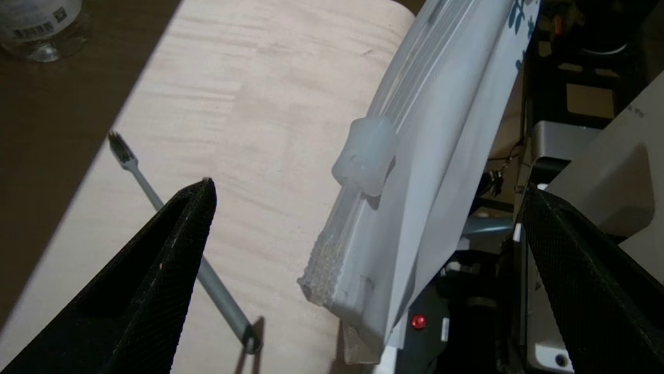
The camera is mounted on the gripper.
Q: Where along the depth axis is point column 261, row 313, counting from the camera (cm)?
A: ~25 cm.
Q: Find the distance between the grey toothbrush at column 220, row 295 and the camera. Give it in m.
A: ~0.25 m.
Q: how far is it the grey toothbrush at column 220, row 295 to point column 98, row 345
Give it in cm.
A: ~19 cm.
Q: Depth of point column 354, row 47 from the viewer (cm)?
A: ~36 cm.
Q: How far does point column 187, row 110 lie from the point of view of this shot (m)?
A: ~0.32 m.
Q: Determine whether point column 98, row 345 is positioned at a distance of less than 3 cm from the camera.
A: No.
